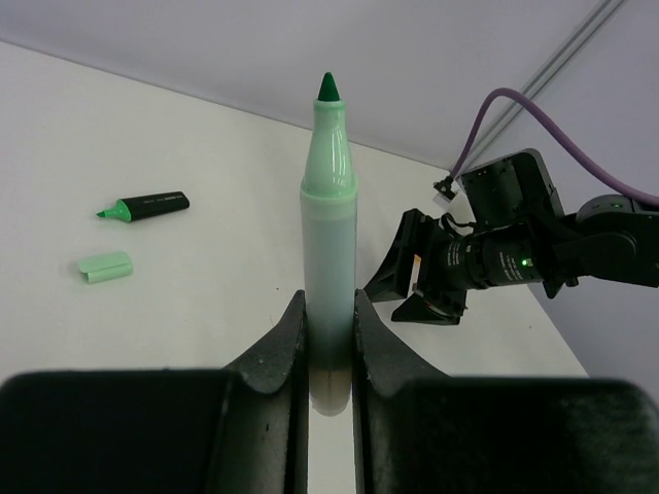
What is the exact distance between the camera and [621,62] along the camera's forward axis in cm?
74.8

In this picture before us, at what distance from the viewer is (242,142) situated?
61.6 cm

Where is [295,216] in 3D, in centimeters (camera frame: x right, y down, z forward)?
(-5.6, -4.5, 56.1)

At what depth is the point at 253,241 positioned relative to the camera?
1.607 feet

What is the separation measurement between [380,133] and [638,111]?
472mm

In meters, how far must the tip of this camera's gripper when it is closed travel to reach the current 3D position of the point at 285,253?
0.361

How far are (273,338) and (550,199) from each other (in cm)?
31.0

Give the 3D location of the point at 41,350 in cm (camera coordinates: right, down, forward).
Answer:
(-22.2, 7.7, 30.1)

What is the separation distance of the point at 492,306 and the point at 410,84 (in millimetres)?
444

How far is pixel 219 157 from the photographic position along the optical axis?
0.562m

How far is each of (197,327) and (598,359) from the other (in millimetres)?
737

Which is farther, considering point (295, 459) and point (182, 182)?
point (182, 182)

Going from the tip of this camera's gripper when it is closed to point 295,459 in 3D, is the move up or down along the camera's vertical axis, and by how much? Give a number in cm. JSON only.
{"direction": "down", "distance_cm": 2.0}

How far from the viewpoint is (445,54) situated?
74.9 centimetres

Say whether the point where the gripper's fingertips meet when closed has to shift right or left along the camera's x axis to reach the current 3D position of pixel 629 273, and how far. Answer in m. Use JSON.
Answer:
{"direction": "right", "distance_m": 0.219}

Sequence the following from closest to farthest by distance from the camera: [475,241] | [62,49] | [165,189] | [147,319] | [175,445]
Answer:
[175,445] → [147,319] → [475,241] → [165,189] → [62,49]

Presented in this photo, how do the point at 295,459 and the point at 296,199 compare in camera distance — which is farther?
the point at 296,199

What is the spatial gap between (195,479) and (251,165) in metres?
0.583

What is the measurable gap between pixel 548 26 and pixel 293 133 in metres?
0.539

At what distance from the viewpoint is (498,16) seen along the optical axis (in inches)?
28.38

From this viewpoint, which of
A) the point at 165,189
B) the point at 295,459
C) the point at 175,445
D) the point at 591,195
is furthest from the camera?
the point at 591,195

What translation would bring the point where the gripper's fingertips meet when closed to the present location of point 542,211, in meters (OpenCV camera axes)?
(0.174, -0.050, 0.184)

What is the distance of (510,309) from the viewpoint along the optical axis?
70.3 cm

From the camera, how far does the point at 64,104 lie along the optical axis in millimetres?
478

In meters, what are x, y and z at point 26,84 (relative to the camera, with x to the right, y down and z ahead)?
(-0.362, -0.192, 0.467)

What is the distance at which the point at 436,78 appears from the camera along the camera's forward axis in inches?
31.01
